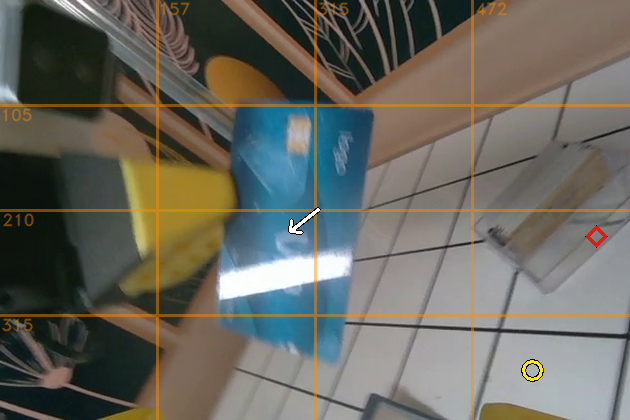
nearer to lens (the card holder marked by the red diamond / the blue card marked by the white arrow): The blue card
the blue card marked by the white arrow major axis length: 86 mm
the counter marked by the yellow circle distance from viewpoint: 331 mm
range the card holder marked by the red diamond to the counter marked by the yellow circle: 121 mm
